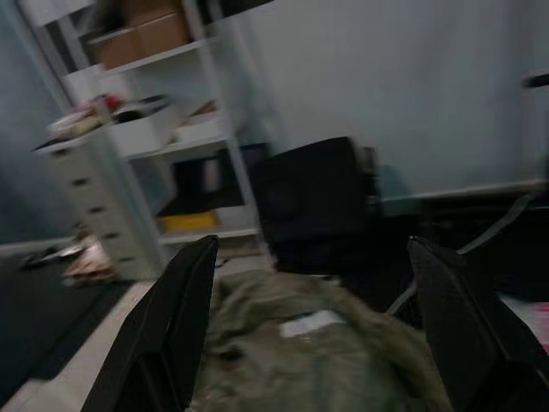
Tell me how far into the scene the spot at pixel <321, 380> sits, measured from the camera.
550 millimetres
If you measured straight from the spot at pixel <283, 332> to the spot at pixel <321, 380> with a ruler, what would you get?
110 millimetres
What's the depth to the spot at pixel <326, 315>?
620 millimetres
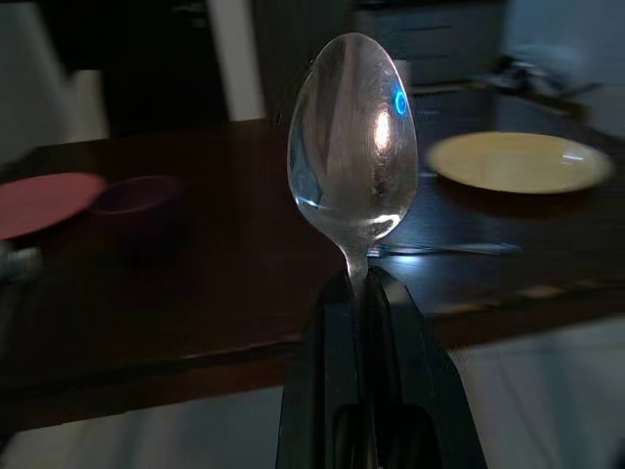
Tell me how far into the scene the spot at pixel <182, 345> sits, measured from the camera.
322 millimetres
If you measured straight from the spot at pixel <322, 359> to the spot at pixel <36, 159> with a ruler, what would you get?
987 millimetres
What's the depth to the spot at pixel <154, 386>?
312 millimetres
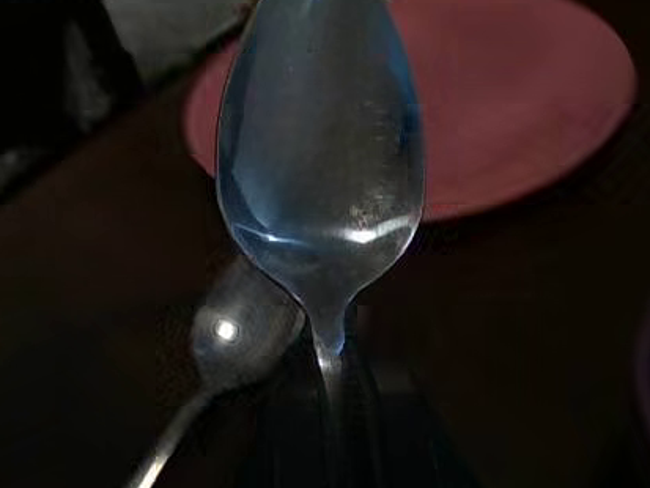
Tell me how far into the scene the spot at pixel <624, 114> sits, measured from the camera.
296 millimetres
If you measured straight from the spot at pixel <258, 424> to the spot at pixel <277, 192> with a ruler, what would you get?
55 millimetres
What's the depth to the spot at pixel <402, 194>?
128 millimetres
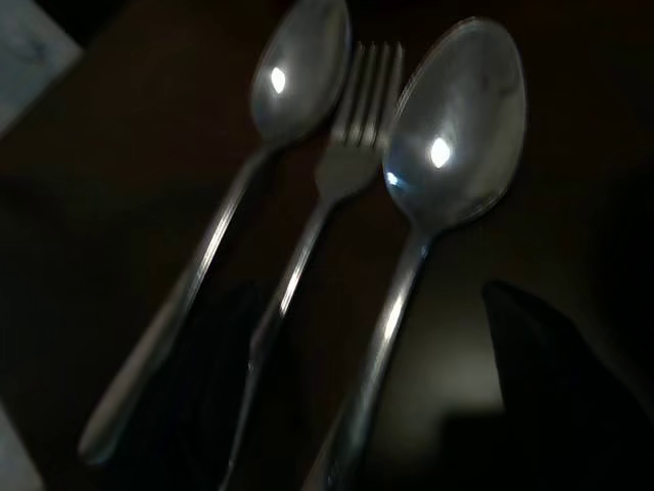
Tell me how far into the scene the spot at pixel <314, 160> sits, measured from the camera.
149 millimetres
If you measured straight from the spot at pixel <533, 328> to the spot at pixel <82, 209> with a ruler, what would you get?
195 millimetres
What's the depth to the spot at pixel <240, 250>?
144 millimetres
